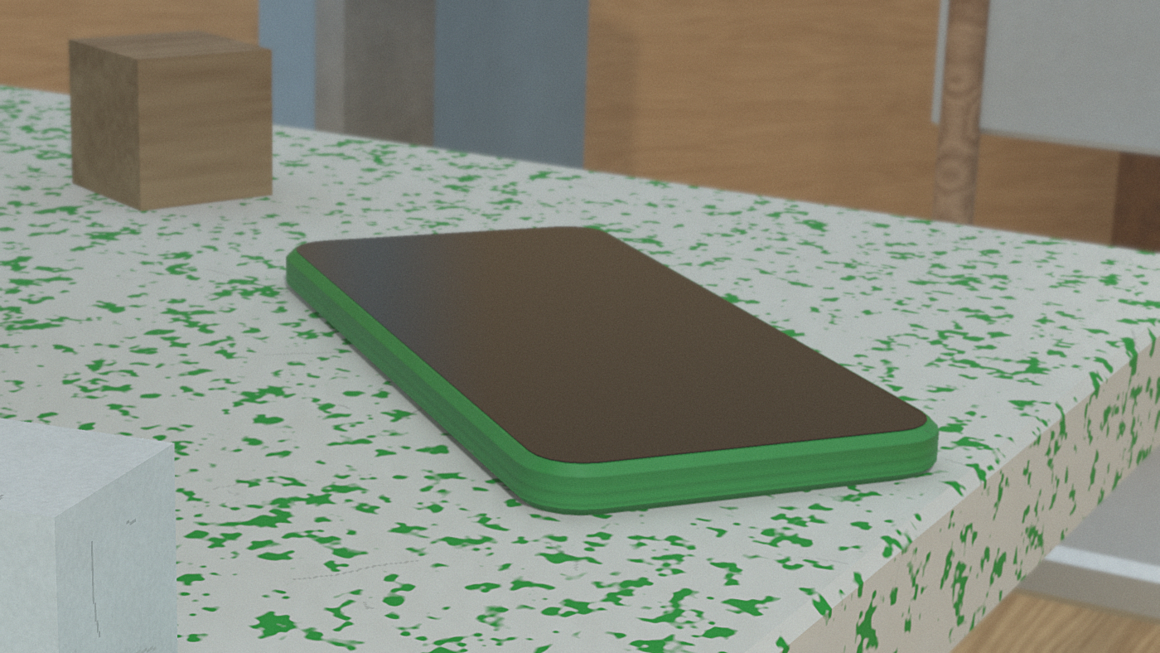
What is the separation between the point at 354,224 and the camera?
507 mm

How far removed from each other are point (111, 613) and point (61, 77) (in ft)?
8.281

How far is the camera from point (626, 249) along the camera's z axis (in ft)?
1.501

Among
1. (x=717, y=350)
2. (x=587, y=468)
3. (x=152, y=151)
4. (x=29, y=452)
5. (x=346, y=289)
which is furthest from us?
(x=152, y=151)

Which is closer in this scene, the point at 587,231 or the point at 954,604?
the point at 954,604

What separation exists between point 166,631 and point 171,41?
0.285 m

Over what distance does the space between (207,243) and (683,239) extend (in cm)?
10.7

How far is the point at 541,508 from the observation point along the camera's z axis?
330mm

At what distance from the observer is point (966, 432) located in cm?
37.4

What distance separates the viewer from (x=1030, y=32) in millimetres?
1445

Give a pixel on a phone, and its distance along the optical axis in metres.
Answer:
[605,371], 0.373 metres

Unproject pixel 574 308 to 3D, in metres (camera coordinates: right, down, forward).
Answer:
(-0.001, -0.003, 0.411)

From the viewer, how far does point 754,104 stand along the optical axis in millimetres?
2961

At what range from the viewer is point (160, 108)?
510mm

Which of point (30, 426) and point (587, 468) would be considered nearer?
point (30, 426)

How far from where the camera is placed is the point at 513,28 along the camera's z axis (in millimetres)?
2440

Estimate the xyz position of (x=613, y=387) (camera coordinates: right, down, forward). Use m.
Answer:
(0.006, 0.010, 0.364)

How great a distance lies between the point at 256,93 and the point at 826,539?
248 millimetres
